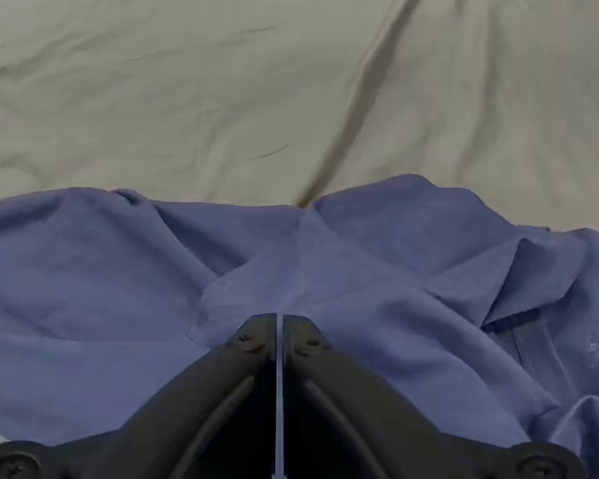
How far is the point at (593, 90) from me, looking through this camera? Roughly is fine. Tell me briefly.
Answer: Somewhere near 24 centimetres.
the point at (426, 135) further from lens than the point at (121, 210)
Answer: yes
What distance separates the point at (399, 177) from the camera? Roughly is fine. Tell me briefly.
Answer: Roughly 21 centimetres from the viewpoint.
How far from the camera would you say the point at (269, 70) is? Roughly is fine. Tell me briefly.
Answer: The depth is 28 centimetres.
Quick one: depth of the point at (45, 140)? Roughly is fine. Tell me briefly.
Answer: Roughly 28 centimetres.
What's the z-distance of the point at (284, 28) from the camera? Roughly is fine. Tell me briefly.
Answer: Approximately 30 centimetres.
